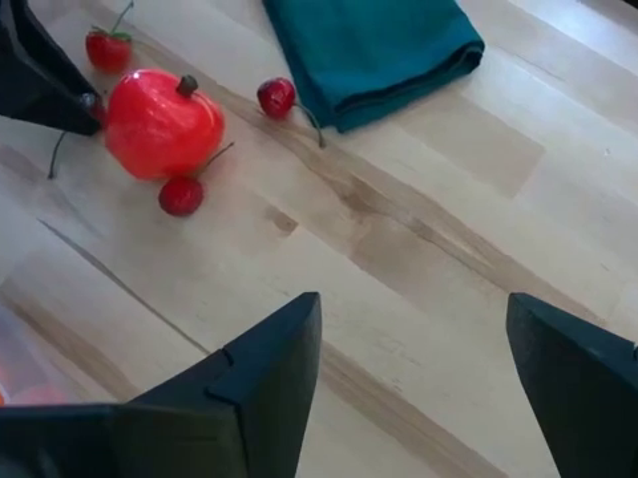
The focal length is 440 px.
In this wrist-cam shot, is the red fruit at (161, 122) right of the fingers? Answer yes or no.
no
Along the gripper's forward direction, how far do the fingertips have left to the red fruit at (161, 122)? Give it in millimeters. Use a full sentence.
Ignoring sideways offset, the red fruit at (161, 122) is ahead of the fingertips along the gripper's axis by 128 millimeters.
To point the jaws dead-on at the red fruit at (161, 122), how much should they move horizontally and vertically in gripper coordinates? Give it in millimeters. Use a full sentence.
To line the gripper up with the red fruit at (161, 122) in its own frame, it should move 124 millimeters left and 34 millimeters up.
